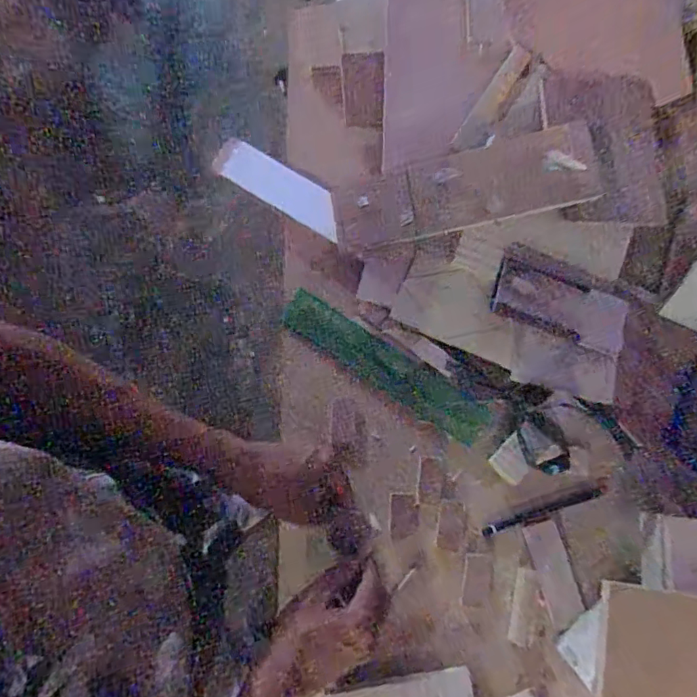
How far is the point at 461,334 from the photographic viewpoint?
1.820ft

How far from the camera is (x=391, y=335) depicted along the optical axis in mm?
562

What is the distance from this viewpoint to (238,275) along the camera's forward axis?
481 mm

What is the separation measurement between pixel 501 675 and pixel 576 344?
1.079ft

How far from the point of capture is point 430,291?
55.5 cm

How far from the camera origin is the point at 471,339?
0.553 metres

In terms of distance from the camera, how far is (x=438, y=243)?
549mm

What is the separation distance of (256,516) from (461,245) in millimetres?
336

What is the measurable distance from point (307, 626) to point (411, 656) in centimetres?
14.0

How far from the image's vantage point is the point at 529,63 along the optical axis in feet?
1.781

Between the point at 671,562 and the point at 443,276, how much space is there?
356mm

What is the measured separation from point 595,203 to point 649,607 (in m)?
0.393

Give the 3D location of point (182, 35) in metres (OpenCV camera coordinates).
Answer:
(-0.133, -0.251, 0.415)

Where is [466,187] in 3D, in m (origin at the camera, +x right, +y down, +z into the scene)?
(0.123, -0.167, 0.538)

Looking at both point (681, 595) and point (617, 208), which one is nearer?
point (681, 595)

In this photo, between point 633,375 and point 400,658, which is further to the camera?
point 633,375

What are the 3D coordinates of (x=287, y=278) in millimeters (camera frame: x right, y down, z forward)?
(-66, -75, 554)

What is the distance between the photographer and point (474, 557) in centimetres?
52.1

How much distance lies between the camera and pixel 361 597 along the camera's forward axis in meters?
0.441

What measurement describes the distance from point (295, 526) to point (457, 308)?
0.275 meters

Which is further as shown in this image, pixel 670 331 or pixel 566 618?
pixel 670 331
